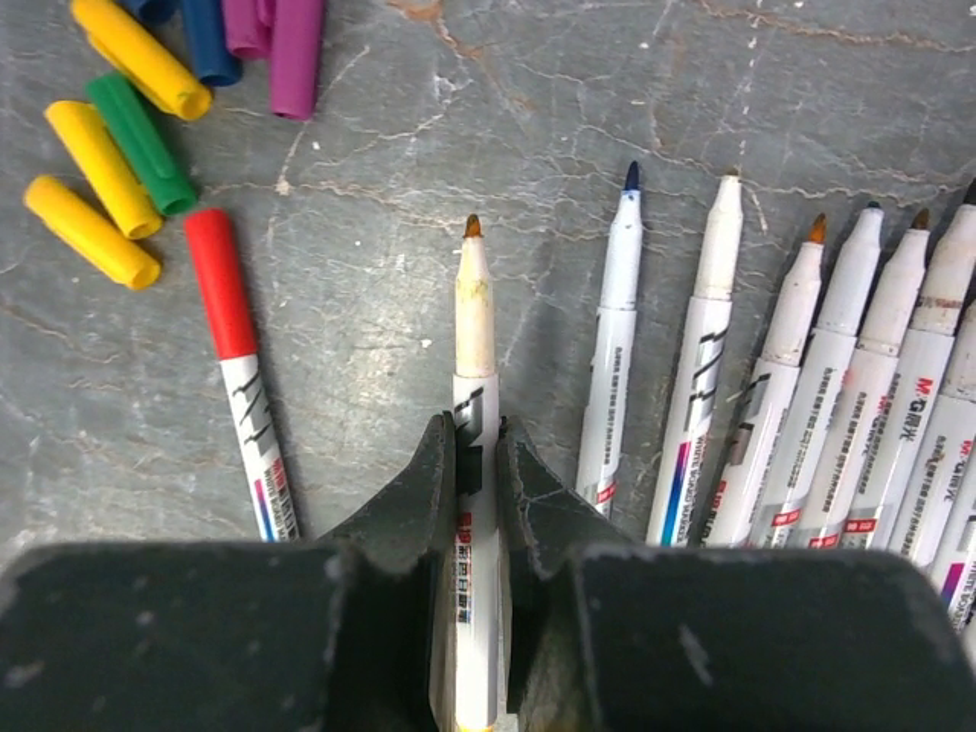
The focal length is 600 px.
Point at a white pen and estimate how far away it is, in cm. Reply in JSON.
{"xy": [709, 308], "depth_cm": 14.2}
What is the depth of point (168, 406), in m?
0.186
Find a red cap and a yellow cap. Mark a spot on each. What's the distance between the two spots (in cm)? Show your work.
Red cap: pixel (208, 227), depth ≈ 16.3 cm
Yellow cap: pixel (66, 214), depth ≈ 17.2 cm
Gap in the image plane ≈ 4.6 cm
Depth gap = 17.2 - 16.3 = 0.9 cm
Distance = sqrt(gap in the image plane^2 + depth gap^2) = sqrt(4.6^2 + 0.9^2) = 4.7 cm
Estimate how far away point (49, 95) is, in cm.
17.7
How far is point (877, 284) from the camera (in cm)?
14.2
